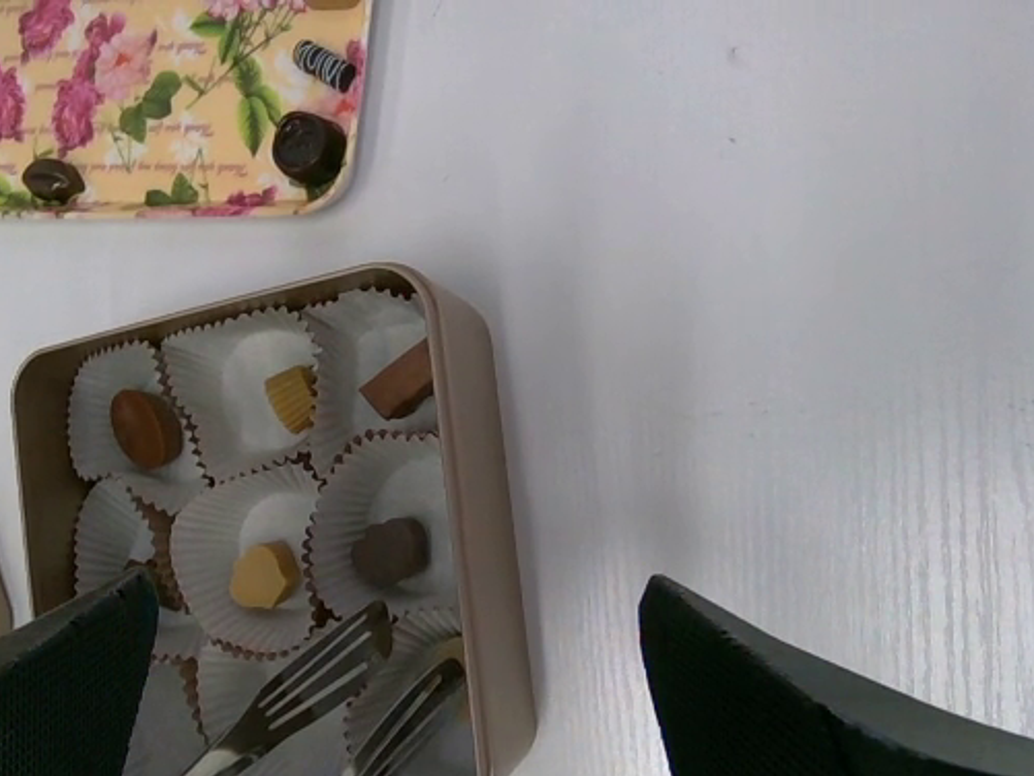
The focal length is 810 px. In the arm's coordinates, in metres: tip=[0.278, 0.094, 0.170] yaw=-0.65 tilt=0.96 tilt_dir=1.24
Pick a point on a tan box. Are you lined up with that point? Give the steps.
Tan box: pixel (459, 335)
Where the gripper would land if lowered vertically: (580, 553)
Gap right in the image ≈ -0.033 m
Gap up in the image ≈ 0.074 m
Image right, in the arm's axes = (cos(yaw), sin(yaw)) = (cos(-0.65), sin(-0.65)) = (0.796, -0.605)
Image up, in the arm's axes = (-sin(yaw), cos(yaw)) = (0.605, 0.796)
Move = gap right · image right + gap up · image up = -0.033 · (0.796, -0.605) + 0.074 · (0.605, 0.796) = (0.019, 0.079) m
Target = tip + move = (0.278, 0.094) + (0.019, 0.079) = (0.297, 0.173) m
Length of the move = √(0.019² + 0.079²) = 0.081 m
Lined up (within 0.02 m)? 0.081 ≥ 0.02, so no
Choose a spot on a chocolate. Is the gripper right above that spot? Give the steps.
Chocolate: pixel (391, 552)
Where the gripper would land if lowered vertically: (580, 553)
Gap right in the image ≈ -0.066 m
Gap up in the image ≈ -0.001 m
Image right, in the arm's axes = (cos(yaw), sin(yaw)) = (cos(-0.65), sin(-0.65)) = (0.796, -0.605)
Image up, in the arm's axes = (-sin(yaw), cos(yaw)) = (0.605, 0.796)
Move = gap right · image right + gap up · image up = -0.066 · (0.796, -0.605) + (-0.001) · (0.605, 0.796) = (-0.053, 0.039) m
Target = tip + move = (0.278, 0.094) + (-0.053, 0.039) = (0.225, 0.133) m
Length of the move = √((-0.053)² + 0.039²) = 0.066 m
Lined up (within 0.02 m)? 0.066 ≥ 0.02, so no
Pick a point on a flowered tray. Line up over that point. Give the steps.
Flowered tray: pixel (162, 98)
Where the gripper would land if lowered vertically: (580, 553)
Gap right in the image ≈ -0.183 m
Gap up in the image ≈ 0.196 m
Image right, in the arm's axes = (cos(yaw), sin(yaw)) = (cos(-0.65), sin(-0.65)) = (0.796, -0.605)
Image up, in the arm's axes = (-sin(yaw), cos(yaw)) = (0.605, 0.796)
Move = gap right · image right + gap up · image up = -0.183 · (0.796, -0.605) + 0.196 · (0.605, 0.796) = (-0.027, 0.267) m
Target = tip + move = (0.278, 0.094) + (-0.027, 0.267) = (0.251, 0.361) m
Length of the move = √((-0.027)² + 0.267²) = 0.268 m
Lined up already (within 0.02 m)? 0.268 ≥ 0.02, so no
